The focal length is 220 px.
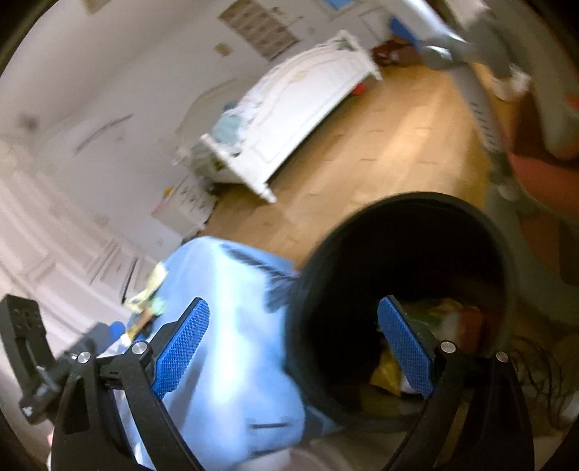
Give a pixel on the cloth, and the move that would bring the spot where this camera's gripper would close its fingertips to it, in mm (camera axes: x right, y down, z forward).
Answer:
(232, 326), offset (-55, 41, 61)

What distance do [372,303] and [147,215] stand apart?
2950 mm

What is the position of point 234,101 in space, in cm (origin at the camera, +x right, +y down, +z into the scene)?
(-92.5, -231.6, 311.3)

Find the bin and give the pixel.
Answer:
(503, 246)

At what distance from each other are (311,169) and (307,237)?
674mm

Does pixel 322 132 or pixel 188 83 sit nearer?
pixel 322 132

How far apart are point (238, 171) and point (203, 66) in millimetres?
2964

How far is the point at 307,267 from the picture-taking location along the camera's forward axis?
331mm

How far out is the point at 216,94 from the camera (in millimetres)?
2959

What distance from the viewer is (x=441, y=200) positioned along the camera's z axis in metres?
0.228

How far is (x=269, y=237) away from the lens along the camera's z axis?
142.9 centimetres

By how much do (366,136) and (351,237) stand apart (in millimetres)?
1340

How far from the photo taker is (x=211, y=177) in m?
2.716

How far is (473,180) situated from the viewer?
25.50 inches

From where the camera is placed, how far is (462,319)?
0.295 meters

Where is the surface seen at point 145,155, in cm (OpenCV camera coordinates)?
(-213.0, -125.3, 262.3)

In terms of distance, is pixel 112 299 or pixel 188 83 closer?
pixel 112 299

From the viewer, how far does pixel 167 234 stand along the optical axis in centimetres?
265.4

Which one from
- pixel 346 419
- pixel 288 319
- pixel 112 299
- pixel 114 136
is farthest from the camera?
pixel 114 136
